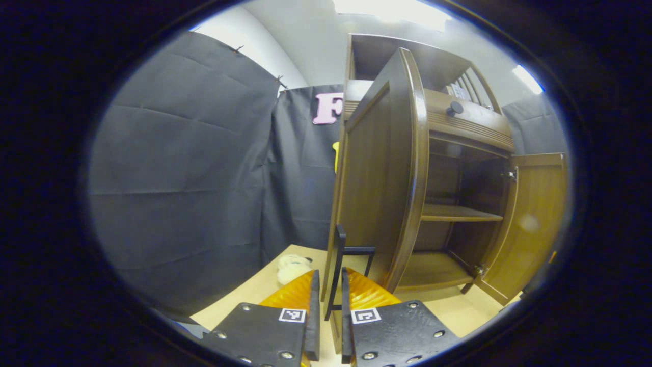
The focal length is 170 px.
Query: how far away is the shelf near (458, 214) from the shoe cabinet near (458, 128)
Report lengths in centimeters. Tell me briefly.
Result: Around 30.1 centimeters.
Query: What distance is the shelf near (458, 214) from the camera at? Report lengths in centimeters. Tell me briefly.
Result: Roughly 38.9 centimeters.
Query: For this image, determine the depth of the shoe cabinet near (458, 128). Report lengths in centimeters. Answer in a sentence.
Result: I'd estimate 31.5 centimeters.
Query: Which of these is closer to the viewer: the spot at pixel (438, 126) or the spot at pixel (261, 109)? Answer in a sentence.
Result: The spot at pixel (438, 126) is the nearer one.
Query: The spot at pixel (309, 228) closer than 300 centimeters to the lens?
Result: Yes
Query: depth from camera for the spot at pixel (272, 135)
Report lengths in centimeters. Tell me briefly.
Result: 123.6 centimeters, roughly.
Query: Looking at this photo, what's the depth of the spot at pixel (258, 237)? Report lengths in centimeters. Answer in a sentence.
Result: I'd estimate 112.7 centimeters.
